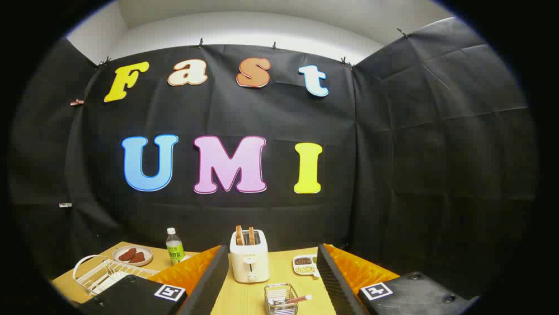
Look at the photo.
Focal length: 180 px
### Is the spot at pixel column 167, row 257 set back farther from the camera than the spot at pixel column 350, row 228? True or false?
False.

### Kindly provide the distance between the spot at pixel column 167, row 257 and the spot at pixel column 391, row 83.
158.4cm.

### Compute the depth of the spot at pixel column 236, row 99 in camera coordinates.
89.1cm.

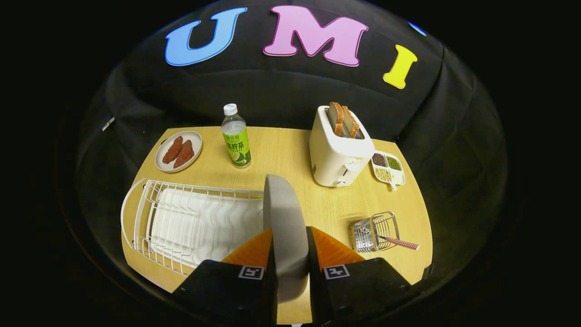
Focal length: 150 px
### Is the white toaster at column 337, row 150 set back farther from the camera than the wooden table at column 282, row 155? True or false?
False.

### Kindly provide the distance between the spot at pixel column 392, row 263 and the wooden table at column 282, row 155.
52.3cm.

### Compute the depth of the green-labelled bottle at column 236, row 136 in camera coordinates.
31.2cm.

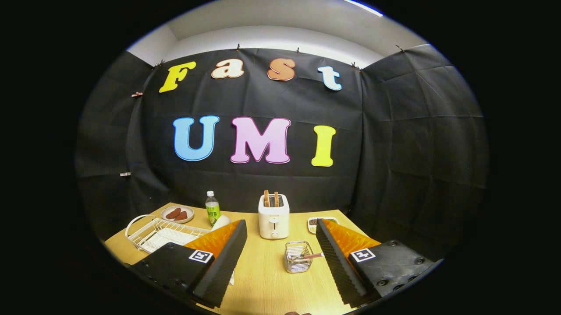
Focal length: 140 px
### Is the spot at pixel column 272, row 177 set back farther from the camera than the toaster at column 273, row 216? True or false?
True.

### Kindly provide the distance between the toaster at column 273, row 216 and the spot at pixel column 272, row 177.
36.7cm.

### Compute the depth of the spot at pixel column 265, row 254 in camera coordinates.
41.0cm.

